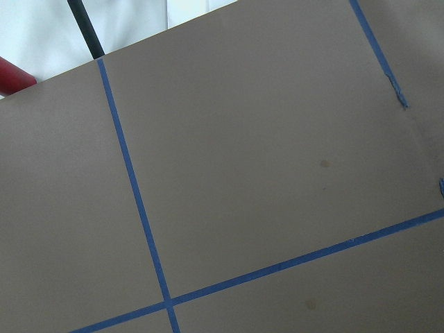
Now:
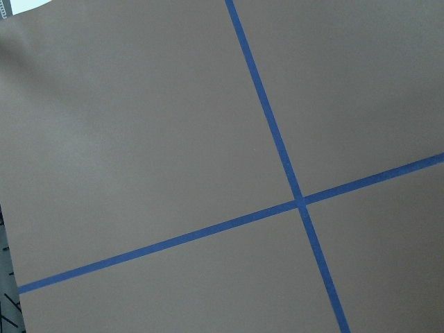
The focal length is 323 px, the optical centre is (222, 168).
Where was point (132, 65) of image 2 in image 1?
[35, 175]
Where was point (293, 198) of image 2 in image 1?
[162, 300]
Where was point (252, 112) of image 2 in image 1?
[132, 221]
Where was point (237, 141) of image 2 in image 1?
[119, 247]
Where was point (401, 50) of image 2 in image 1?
[252, 172]
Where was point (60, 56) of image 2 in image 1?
out of view
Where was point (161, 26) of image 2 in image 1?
[60, 141]
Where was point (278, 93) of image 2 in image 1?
[154, 205]
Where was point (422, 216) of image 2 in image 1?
[264, 317]
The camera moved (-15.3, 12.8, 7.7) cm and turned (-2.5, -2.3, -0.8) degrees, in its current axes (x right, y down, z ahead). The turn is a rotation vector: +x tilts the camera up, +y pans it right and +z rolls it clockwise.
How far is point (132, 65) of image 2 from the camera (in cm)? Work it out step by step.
In image 1: (35, 175)
Lens distortion: small
Corrected for the turn = (35, 175) rotated by (2.5, 2.3, 0.8) degrees = (52, 158)
Shift in y = 158 - 65 = 93 px
Pixels from centre = 158 - 168 = -10 px
Depth = (focal length * move down - pixels from centre * move ahead) / shift = (323 * 12.8 - (-10) * 7.7) / 93 = (4134.4 - (-77)) / 93 = 4211.4 / 93 = 45.3 cm
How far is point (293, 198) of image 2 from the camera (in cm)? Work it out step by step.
In image 1: (162, 300)
Lens distortion: small
Corrected for the turn = (162, 300) rotated by (2.5, 2.3, 0.8) degrees = (175, 282)
Shift in x = 175 - 293 = -118 px
Pixels from centre = 175 - 222 = -47 px
Depth = (focal length * move right - pixels from centre * move ahead) / shift = (323 * (-15.3) - (-47) * 7.7) / (-118) = (-4941.9 - (-361.9)) / (-118) = -4580 / (-118) = 38.8 cm
